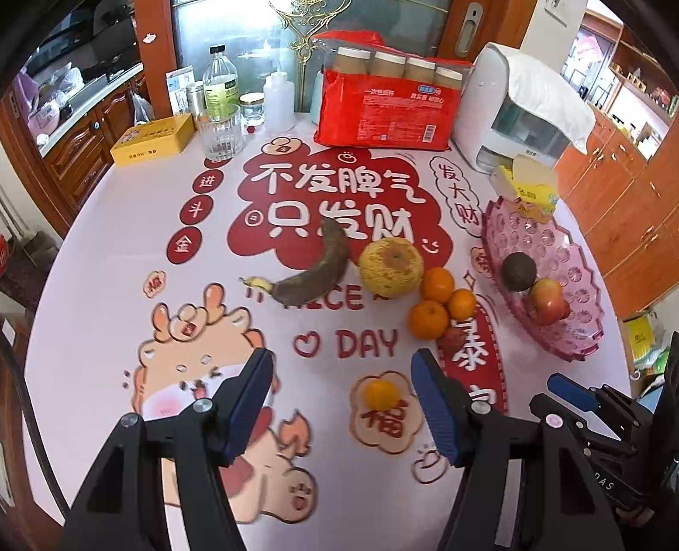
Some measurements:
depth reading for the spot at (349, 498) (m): 0.198
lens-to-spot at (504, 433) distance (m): 0.059
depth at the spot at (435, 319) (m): 0.273
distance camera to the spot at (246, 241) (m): 0.339
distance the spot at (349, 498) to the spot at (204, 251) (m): 0.340
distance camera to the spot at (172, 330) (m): 0.264
